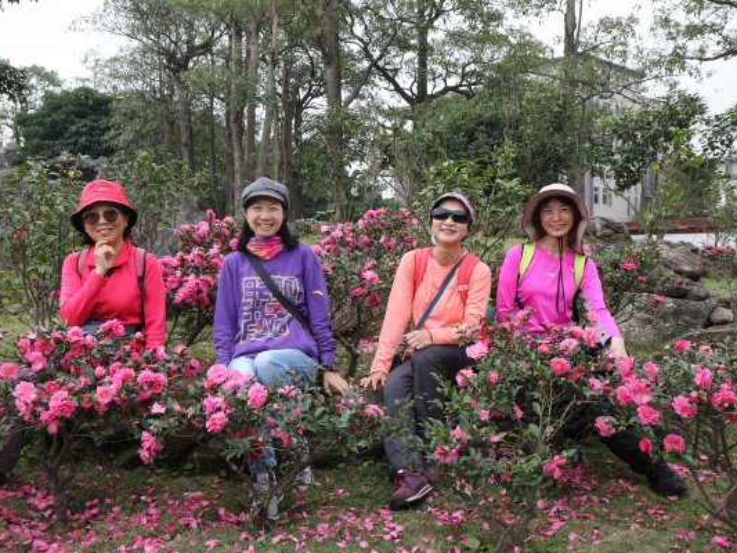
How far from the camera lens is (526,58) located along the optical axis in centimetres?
1784

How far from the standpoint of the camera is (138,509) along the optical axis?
3.32 meters

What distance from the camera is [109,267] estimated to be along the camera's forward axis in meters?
3.40

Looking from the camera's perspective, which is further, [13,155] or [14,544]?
[13,155]

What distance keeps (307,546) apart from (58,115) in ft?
93.5

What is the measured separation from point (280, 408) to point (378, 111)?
56.8ft

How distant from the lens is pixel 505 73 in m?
17.3

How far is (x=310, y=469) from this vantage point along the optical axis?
365 cm

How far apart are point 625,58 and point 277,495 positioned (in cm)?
1693

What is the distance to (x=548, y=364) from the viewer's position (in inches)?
112

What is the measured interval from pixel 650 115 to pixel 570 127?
2.47 meters

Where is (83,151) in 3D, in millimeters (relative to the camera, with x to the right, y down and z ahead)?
(-12351, -5426, 26359)

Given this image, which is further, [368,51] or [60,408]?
[368,51]

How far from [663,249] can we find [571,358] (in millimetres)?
6458

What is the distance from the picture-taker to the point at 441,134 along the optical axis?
14252mm

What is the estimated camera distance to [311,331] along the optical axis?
11.6ft

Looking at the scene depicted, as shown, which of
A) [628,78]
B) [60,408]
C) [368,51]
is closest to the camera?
[60,408]

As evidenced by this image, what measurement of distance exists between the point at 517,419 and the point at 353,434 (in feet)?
2.47

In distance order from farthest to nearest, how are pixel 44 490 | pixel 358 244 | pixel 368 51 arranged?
pixel 368 51, pixel 358 244, pixel 44 490

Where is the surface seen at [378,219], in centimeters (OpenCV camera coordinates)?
(9, -51, 549)

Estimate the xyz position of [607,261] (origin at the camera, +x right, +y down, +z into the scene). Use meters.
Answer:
(2.05, -0.12, 5.32)

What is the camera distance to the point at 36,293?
17.4 ft

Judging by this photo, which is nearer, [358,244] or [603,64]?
[358,244]
